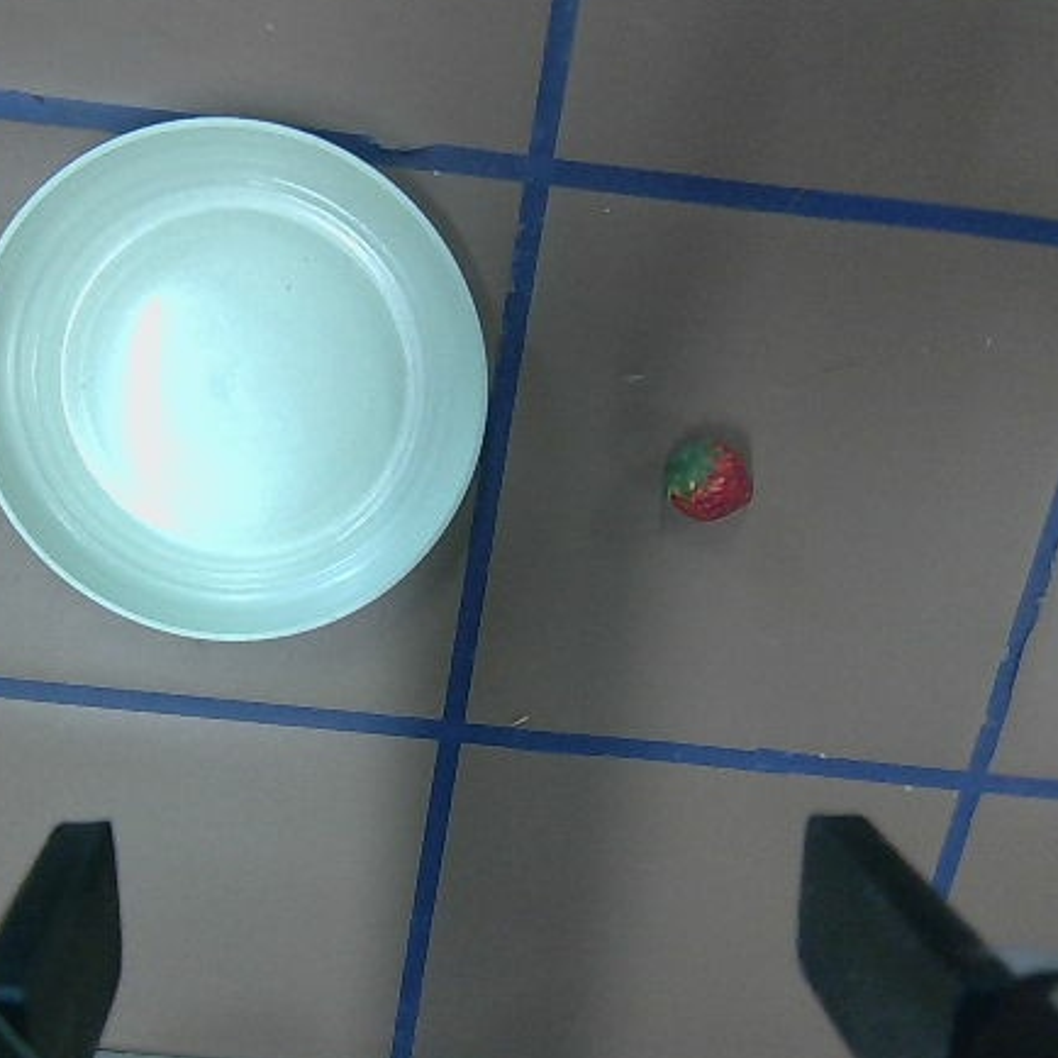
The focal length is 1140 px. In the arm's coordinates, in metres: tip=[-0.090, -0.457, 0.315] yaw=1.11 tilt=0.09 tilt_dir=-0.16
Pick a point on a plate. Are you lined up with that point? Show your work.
Plate: pixel (227, 354)
Going straight down, the gripper lands at: (399, 439)
Gap right in the picture ~ -0.066 m
Gap up in the picture ~ 0.033 m
Picture right, in the arm's axes = (cos(yaw), sin(yaw)) = (cos(1.11), sin(1.11)) = (0.445, 0.896)
Picture up, in the arm's axes = (-sin(yaw), cos(yaw)) = (-0.896, 0.445)
Move = gap right * picture right + gap up * picture up = -0.066 * (0.445, 0.896) + 0.033 * (-0.896, 0.445) = (-0.059, -0.044) m
Target = tip + move = (-0.090, -0.457) + (-0.059, -0.044) = (-0.149, -0.501) m
Distance to move = sqrt((-0.059)**2 + (-0.044)**2) = 0.074 m
Lined up (within 0.02 m)? 0.074 >= 0.02, so no
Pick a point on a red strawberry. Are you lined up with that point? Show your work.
Red strawberry: pixel (705, 471)
Going straight down, the gripper lands at: (399, 439)
Gap right in the picture ~ 0.118 m
Gap up in the picture ~ -0.013 m
Picture right, in the arm's axes = (cos(yaw), sin(yaw)) = (cos(1.11), sin(1.11)) = (0.445, 0.896)
Picture up, in the arm's axes = (-sin(yaw), cos(yaw)) = (-0.896, 0.445)
Move = gap right * picture right + gap up * picture up = 0.118 * (0.445, 0.896) + (-0.013) * (-0.896, 0.445) = (0.064, 0.100) m
Target = tip + move = (-0.090, -0.457) + (0.064, 0.100) = (-0.026, -0.357) m
Distance to move = sqrt(0.064**2 + 0.100**2) = 0.119 m
Lined up (within 0.02 m)? 0.119 >= 0.02, so no
